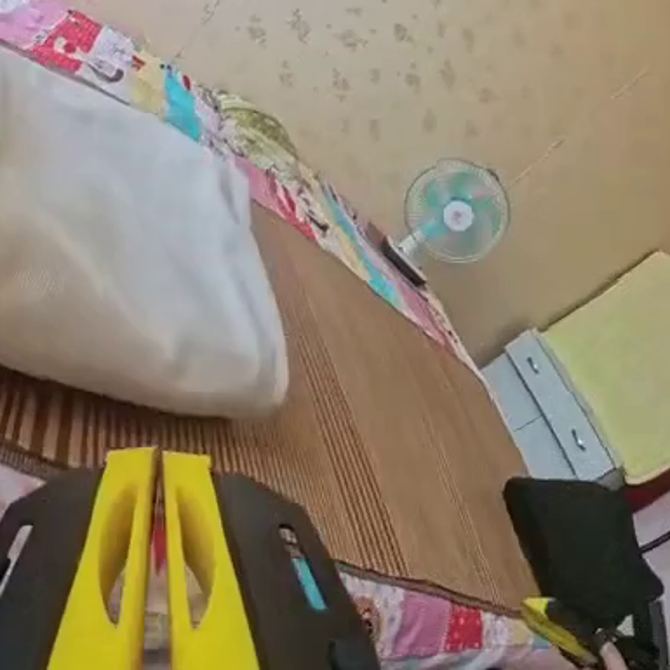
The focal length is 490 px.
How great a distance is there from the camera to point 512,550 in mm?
993

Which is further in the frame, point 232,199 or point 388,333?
point 388,333

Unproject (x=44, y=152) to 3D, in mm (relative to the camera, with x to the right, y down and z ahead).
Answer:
(-220, -163, 348)

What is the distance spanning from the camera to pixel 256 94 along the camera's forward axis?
71.41 inches

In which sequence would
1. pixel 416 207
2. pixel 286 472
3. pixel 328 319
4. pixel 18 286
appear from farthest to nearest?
1. pixel 416 207
2. pixel 328 319
3. pixel 286 472
4. pixel 18 286

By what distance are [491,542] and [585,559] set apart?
15.20 inches

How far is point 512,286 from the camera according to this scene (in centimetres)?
276.1

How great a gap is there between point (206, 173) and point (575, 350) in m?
2.780

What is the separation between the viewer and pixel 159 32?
1.558 meters

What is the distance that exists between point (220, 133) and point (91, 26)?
1.878 feet

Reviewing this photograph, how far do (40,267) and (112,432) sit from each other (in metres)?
0.142

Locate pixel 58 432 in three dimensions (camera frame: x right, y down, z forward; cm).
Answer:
(-18.3, 6.0, 28.8)

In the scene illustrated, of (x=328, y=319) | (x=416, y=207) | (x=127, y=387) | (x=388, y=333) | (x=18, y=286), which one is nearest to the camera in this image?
(x=18, y=286)

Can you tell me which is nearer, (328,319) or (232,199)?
(232,199)

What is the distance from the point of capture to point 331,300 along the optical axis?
1.054 meters

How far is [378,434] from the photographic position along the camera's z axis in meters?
0.771

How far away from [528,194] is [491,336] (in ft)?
2.904

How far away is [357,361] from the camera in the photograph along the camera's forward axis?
0.919m

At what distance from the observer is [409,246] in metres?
2.168

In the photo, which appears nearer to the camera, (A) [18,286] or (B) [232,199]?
(A) [18,286]

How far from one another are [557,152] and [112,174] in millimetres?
2409

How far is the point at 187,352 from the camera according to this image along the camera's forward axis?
357 millimetres

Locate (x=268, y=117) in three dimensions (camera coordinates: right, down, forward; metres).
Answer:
(-0.187, -0.777, 1.711)
